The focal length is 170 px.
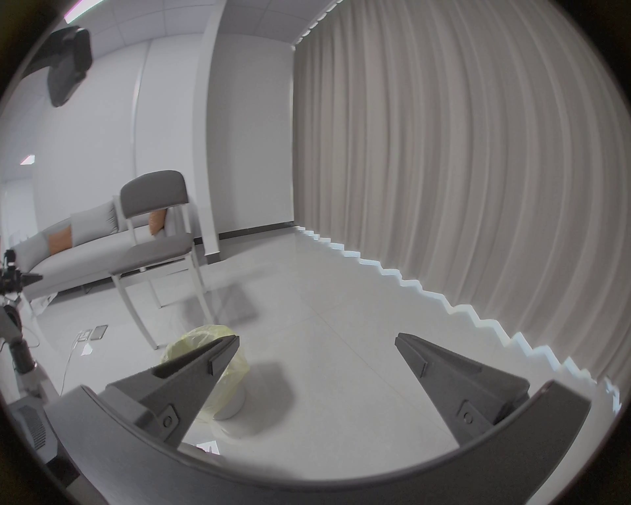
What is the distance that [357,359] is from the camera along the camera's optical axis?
62.0 centimetres

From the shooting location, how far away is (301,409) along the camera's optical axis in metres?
0.440

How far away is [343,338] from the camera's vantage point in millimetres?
724

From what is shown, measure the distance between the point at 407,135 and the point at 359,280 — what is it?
103.9cm

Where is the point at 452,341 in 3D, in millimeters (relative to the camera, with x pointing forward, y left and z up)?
(629, -662, -428)

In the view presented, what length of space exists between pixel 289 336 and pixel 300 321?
104 millimetres

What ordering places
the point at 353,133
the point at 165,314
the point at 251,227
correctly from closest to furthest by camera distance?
1. the point at 165,314
2. the point at 353,133
3. the point at 251,227

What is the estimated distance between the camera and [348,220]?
151.4 cm

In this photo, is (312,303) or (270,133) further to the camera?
(270,133)

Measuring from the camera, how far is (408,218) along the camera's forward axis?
1.066 m

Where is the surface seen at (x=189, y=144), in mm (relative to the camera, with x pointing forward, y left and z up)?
(1447, 1430, 1232)

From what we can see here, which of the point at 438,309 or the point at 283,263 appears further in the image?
the point at 283,263

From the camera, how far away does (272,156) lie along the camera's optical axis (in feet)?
6.786

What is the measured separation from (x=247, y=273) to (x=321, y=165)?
1.283 meters

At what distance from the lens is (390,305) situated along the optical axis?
91.9 cm

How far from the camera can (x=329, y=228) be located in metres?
1.859

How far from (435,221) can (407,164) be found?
414 millimetres

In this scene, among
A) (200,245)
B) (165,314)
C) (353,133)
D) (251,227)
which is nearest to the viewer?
(165,314)

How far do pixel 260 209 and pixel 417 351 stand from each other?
237.8cm

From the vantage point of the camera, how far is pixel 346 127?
1.325 metres

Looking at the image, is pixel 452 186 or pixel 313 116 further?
pixel 313 116

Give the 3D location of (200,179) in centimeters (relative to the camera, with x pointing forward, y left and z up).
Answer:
(117.9, 94.9, 61.2)

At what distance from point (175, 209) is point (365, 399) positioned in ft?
5.545
